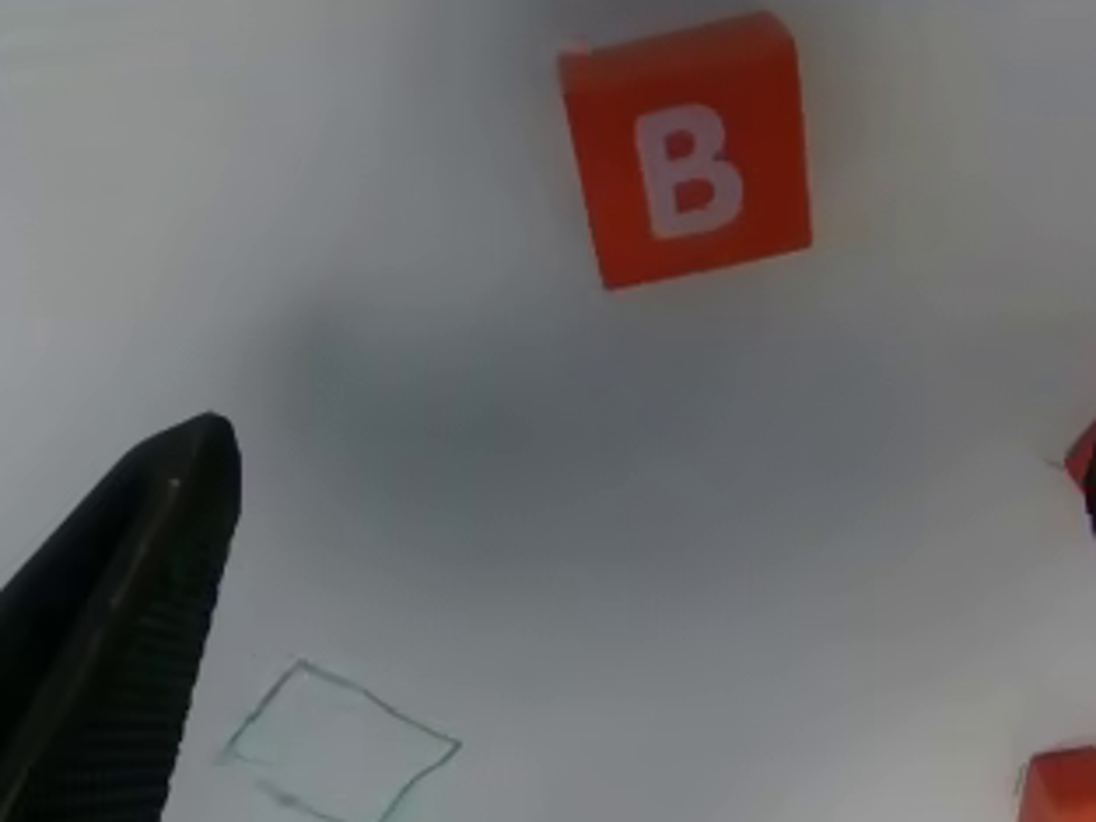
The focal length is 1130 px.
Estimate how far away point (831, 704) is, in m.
0.237
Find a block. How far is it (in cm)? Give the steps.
Pixel: (684, 113)
Opposite edges: (672, 38), (719, 267)
Size in pixels = √((719 − 672)² + (267 − 38)²) = 234 px
Real size ≈ 3.0 cm
Depth = focal length × real size / size in pixels = 1130 × 3.0 / 234 = 14.5 cm
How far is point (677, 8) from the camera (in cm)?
15.2
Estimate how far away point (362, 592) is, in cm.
20.8
